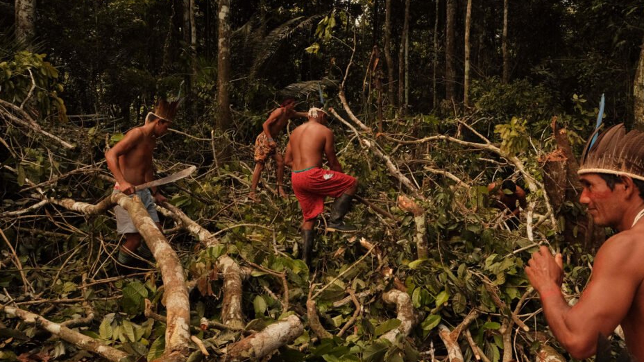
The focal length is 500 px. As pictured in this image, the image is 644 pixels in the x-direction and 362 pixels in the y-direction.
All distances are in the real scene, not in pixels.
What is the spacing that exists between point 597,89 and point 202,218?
10.2 meters

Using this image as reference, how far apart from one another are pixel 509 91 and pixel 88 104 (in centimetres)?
1004

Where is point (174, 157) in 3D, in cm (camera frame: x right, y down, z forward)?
(-242, -38, 814)

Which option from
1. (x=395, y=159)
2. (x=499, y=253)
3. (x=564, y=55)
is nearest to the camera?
(x=499, y=253)

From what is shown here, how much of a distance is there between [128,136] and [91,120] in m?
2.23

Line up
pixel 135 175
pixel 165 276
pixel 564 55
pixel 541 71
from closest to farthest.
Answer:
pixel 165 276, pixel 135 175, pixel 541 71, pixel 564 55

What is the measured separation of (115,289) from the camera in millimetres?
4166

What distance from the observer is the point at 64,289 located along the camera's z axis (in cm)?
409

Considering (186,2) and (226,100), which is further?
(186,2)

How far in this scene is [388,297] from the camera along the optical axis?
3.51 metres

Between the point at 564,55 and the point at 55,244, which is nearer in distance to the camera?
the point at 55,244

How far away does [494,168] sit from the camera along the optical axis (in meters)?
7.62

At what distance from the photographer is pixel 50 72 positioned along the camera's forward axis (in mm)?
5822

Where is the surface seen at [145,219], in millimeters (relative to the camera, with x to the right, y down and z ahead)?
(-1246, 272, 3506)

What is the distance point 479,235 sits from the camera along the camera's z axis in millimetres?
4001

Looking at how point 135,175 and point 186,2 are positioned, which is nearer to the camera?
point 135,175

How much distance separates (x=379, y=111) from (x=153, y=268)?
14.8 feet

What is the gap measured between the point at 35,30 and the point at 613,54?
37.6ft

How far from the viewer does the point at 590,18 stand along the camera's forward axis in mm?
10771

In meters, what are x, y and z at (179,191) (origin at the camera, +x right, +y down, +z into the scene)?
(-1.63, 0.11, 5.67)

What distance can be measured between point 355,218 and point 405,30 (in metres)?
10.9

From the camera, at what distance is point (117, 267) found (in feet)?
15.4

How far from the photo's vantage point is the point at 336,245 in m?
5.03
